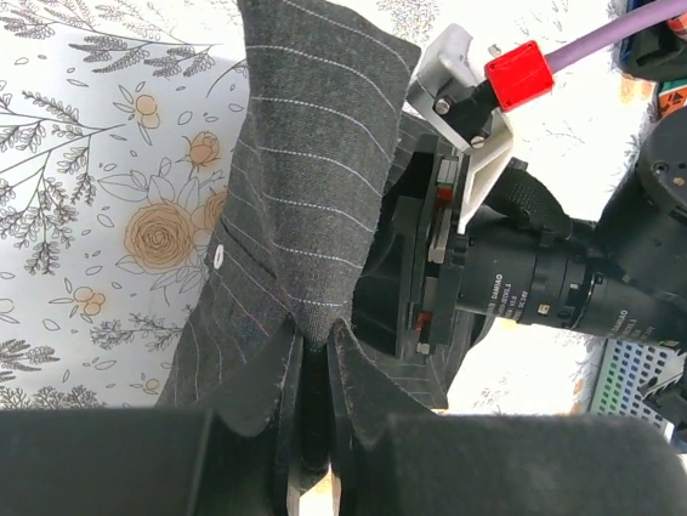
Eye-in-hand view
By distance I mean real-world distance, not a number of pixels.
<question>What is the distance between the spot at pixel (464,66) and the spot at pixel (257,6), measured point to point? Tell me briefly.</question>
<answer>Around 83 millimeters, point to point.</answer>
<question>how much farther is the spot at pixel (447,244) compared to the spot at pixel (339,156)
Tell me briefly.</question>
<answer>72 millimeters.</answer>
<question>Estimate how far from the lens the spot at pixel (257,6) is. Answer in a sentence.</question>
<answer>It's roughly 129 millimeters from the lens.</answer>
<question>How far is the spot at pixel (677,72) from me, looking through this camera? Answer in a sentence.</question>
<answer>Its depth is about 505 millimeters.</answer>
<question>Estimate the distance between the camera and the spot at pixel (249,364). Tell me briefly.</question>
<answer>Roughly 99 millimeters.</answer>
